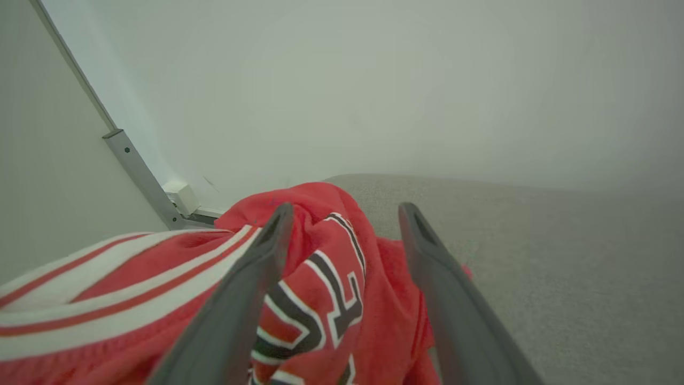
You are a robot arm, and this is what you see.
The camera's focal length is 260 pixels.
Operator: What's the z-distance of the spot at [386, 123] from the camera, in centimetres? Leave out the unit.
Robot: 42.4
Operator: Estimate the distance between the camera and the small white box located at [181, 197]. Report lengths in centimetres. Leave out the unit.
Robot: 70.3
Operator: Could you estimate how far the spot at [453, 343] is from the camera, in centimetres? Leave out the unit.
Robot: 6.2
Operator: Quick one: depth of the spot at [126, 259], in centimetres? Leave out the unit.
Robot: 11.2
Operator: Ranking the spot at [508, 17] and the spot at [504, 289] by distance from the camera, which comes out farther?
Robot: spot at [508, 17]
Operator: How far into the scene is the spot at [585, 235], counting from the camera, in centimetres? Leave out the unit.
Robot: 22.3
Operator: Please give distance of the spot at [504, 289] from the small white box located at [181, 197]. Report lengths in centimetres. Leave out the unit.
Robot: 76.9
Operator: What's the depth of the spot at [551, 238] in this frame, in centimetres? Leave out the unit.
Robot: 22.4
